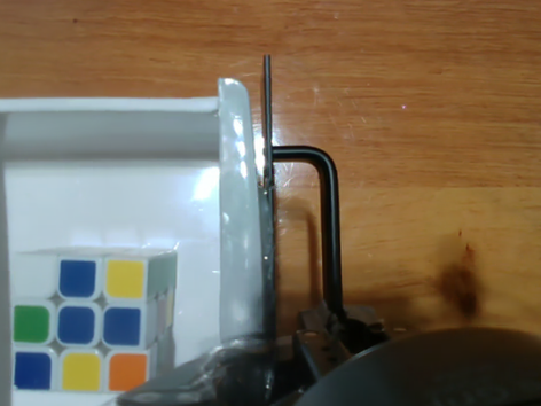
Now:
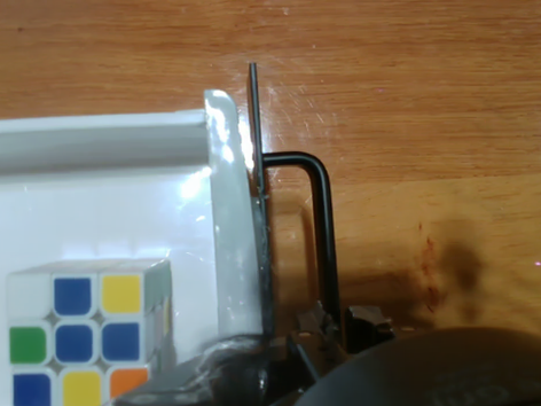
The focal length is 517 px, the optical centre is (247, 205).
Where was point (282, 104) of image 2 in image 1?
[327, 106]
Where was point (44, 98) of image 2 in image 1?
[95, 88]
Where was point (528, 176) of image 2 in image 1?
out of view
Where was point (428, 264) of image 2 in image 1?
[466, 271]
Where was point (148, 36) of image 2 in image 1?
[199, 33]
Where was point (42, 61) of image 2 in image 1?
[96, 53]
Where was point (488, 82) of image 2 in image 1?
[534, 93]
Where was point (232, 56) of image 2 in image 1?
[280, 57]
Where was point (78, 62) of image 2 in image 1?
[130, 55]
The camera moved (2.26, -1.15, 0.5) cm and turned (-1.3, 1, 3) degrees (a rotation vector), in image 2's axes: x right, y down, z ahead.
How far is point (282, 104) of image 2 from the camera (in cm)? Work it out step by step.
Same point in image 1: (327, 106)
Lens distortion: small
Corrected for the turn = (327, 106) rotated by (1.3, -1, -3) degrees = (313, 90)
Shift in x = 313 - 282 = 31 px
Pixels from centre = 313 - 247 = 66 px
Depth = (focal length * move right - pixels from centre * move ahead) / shift = (517 * 2.26 - 66 * 0.5) / 31 = (1168.42 - 33) / 31 = 1135.42 / 31 = 36.6 cm
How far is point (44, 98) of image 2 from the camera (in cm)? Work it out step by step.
Same point in image 1: (95, 88)
Lens distortion: small
Corrected for the turn = (95, 88) rotated by (1.3, -1, -3) degrees = (78, 83)
Shift in x = 78 - 44 = 34 px
Pixels from centre = 78 - 247 = -169 px
Depth = (focal length * move right - pixels from centre * move ahead) / shift = (517 * 2.26 - (-169) * 0.5) / 34 = (1168.42 - (-84.5)) / 34 = 1252.92 / 34 = 36.9 cm
